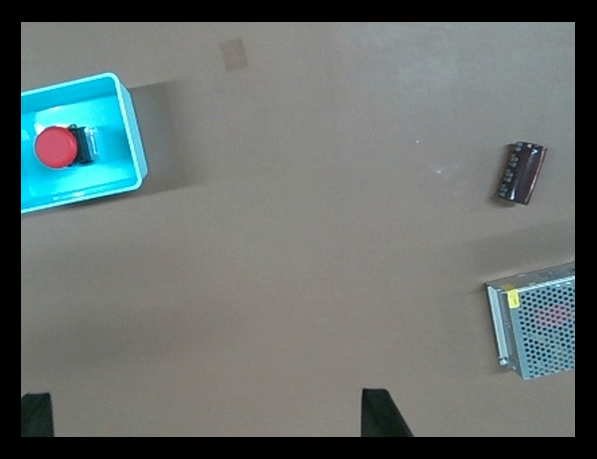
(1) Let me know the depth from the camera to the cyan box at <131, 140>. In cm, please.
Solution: 48.1
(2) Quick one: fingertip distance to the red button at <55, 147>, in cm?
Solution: 36.5
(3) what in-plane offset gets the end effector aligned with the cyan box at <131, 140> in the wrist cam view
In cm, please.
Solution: left by 9.3, up by 9.5
